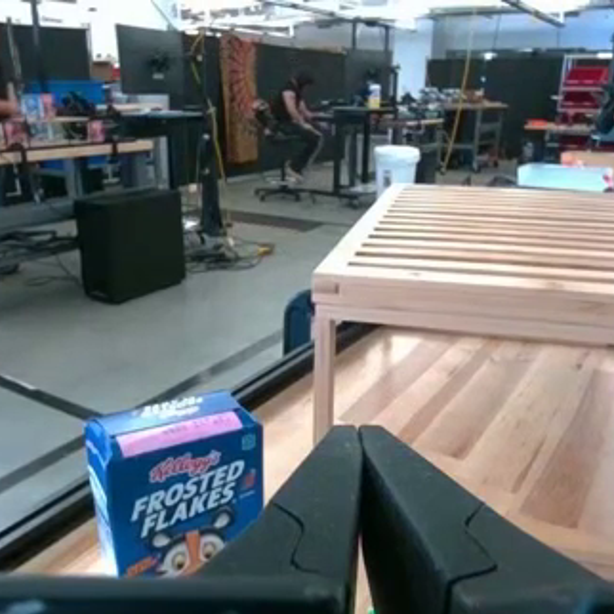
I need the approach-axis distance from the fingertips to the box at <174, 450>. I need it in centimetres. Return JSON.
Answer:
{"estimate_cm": 13.5}
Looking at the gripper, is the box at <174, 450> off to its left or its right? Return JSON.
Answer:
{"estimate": "left"}
